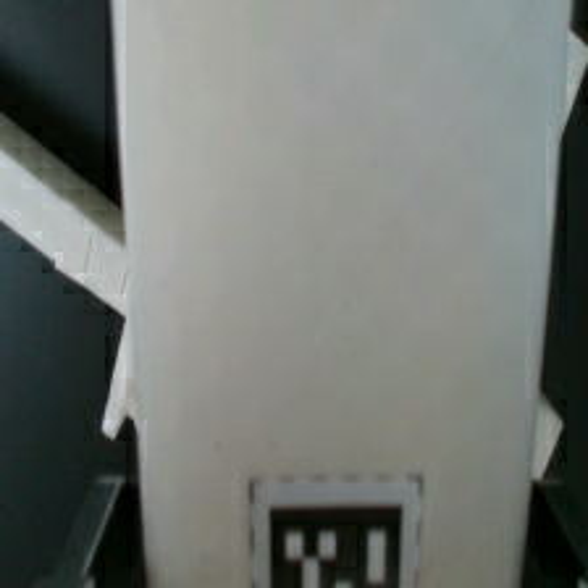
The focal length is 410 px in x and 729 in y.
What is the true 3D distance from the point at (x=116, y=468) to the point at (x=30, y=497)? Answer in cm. Roughly 5.9 cm in a straight line.
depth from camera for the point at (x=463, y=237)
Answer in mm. I'd estimate 61 mm.
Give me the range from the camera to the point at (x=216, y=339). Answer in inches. 2.5 in from the camera.
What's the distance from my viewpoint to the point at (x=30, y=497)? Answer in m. Its depth is about 0.270 m.
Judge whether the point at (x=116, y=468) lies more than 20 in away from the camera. No.
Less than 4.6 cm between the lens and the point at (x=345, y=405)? No.
